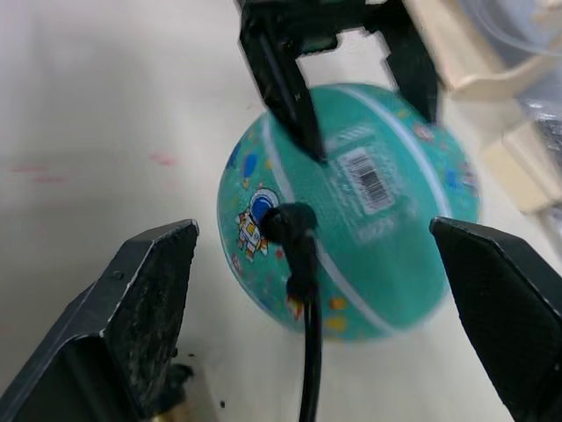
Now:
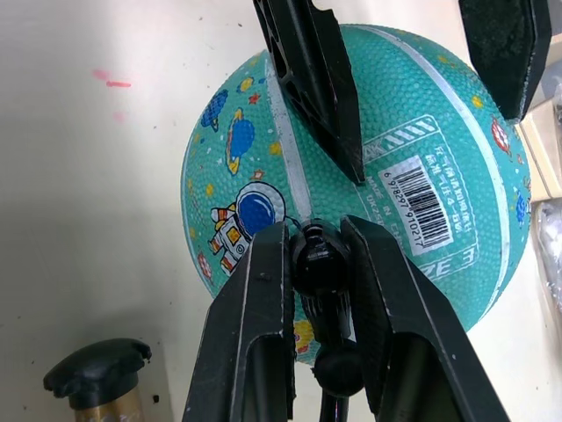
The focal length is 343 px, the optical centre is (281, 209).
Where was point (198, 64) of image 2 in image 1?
[223, 140]
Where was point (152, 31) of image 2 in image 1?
[187, 123]
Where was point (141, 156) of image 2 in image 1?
[190, 210]
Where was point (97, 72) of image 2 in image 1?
[153, 156]
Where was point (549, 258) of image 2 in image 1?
out of view
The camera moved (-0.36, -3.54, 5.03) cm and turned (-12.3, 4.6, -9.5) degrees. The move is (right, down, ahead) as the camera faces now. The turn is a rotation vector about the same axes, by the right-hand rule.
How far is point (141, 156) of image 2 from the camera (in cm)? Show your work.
Match in image 1: (190, 210)
Lens distortion: small
With the camera's turn undone = (190, 210) rotated by (12.3, -4.6, 9.5) degrees = (164, 116)
Parallax in y = 116 − 156 = -40 px
Pixels from centre = 116 − 209 = -93 px
Depth = (focal length × move down − pixels from centre × move ahead) ÷ parallax = (343 × (-3.54) − (-93) × 5.03) ÷ (-40) = (-1214.22 − (-467.79)) ÷ (-40) = -746.43 ÷ (-40) = 18.7 cm
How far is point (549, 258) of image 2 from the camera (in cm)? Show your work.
Match in image 1: out of view, so can't triangulate
Depth by eye ≈ 41.7 cm
